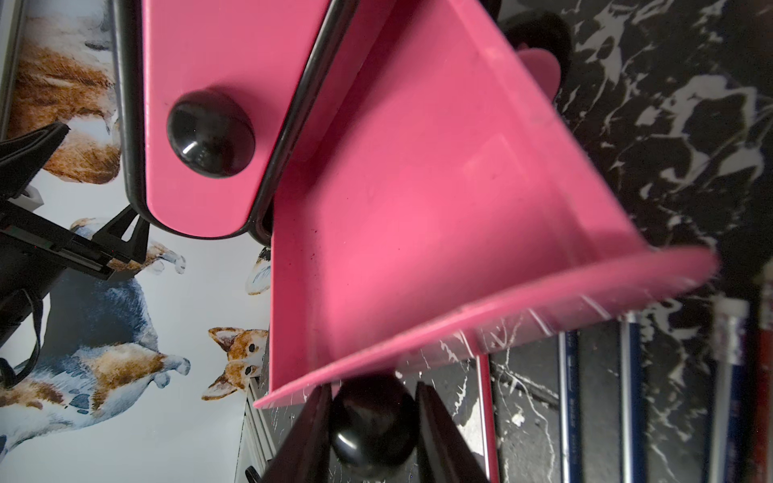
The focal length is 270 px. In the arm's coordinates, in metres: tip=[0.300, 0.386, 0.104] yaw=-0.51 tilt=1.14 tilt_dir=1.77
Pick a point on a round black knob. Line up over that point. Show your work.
Round black knob: at (372, 430)
Where the gripper would land: (517, 378)
Error right in the picture ≈ 0.016 m (measured in the arm's xy plane; from this camera angle, the point appears left of the landing spot)
Error up in the picture ≈ -0.004 m
Picture right, in the arm's axes = (cos(yaw), sin(yaw)) = (cos(-0.51), sin(-0.51)) = (0.873, -0.488)
Picture up, in the arm's axes = (-sin(yaw), cos(yaw)) = (0.488, 0.873)
Move = error right × picture right + error up × picture up = 0.016 × (0.873, -0.488) + (-0.004) × (0.488, 0.873) = (0.012, -0.011) m
Goal = tip + move = (0.300, 0.386) + (0.012, -0.011) = (0.312, 0.375) m
Length of the move = √(0.012² + (-0.011)²) = 0.016 m
Lined up before the move (within 0.02 m)? 0.016 < 0.02, so yes
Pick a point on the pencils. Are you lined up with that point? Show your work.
Pencils: at (628, 397)
Where the gripper would land: (517, 378)
Error right in the picture ≈ 0.046 m
Error up in the picture ≈ -0.002 m
Picture right, in the arm's axes = (cos(yaw), sin(yaw)) = (cos(-0.51), sin(-0.51)) = (0.873, -0.488)
Picture up, in the arm's axes = (-sin(yaw), cos(yaw)) = (0.488, 0.873)
Move = error right × picture right + error up × picture up = 0.046 × (0.873, -0.488) + (-0.002) × (0.488, 0.873) = (0.039, -0.024) m
Goal = tip + move = (0.300, 0.386) + (0.039, -0.024) = (0.339, 0.362) m
Length of the move = √(0.039² + (-0.024)²) = 0.046 m
Lined up (within 0.02 m)? 0.046 ≥ 0.02, so no
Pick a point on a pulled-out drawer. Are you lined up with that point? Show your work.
Pulled-out drawer: at (418, 187)
Where the gripper would land: (517, 378)
Error right in the picture ≈ 0.011 m (measured in the arm's xy plane; from this camera angle, the point appears left of the landing spot)
Error up in the picture ≈ 0.076 m
Picture right, in the arm's axes = (cos(yaw), sin(yaw)) = (cos(-0.51), sin(-0.51)) = (0.873, -0.488)
Picture up, in the arm's axes = (-sin(yaw), cos(yaw)) = (0.488, 0.873)
Move = error right × picture right + error up × picture up = 0.011 × (0.873, -0.488) + 0.076 × (0.488, 0.873) = (0.047, 0.061) m
Goal = tip + move = (0.300, 0.386) + (0.047, 0.061) = (0.347, 0.447) m
Length of the move = √(0.047² + 0.061²) = 0.077 m
Lined up (within 0.02 m)? 0.077 ≥ 0.02, so no
